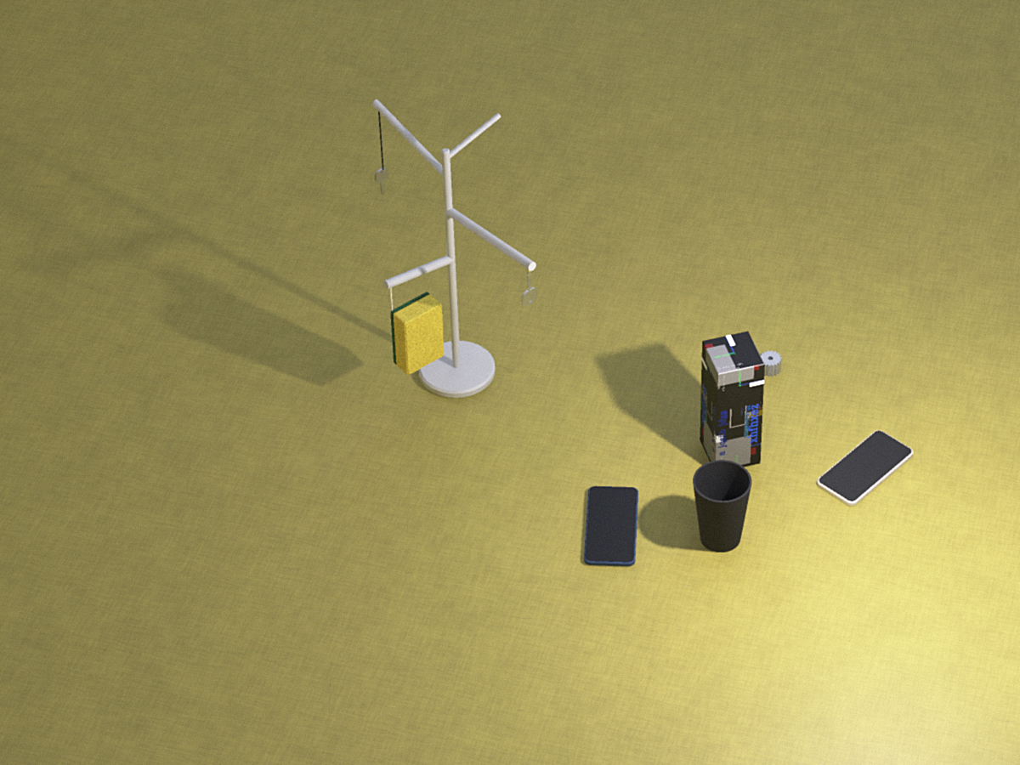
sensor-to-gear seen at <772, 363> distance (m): 4.46
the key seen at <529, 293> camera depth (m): 4.20
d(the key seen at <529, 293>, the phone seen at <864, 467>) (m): 0.54
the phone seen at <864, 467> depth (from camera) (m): 4.33
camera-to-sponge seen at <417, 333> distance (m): 4.33
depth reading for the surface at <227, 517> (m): 4.30
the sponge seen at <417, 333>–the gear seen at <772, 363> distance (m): 0.53
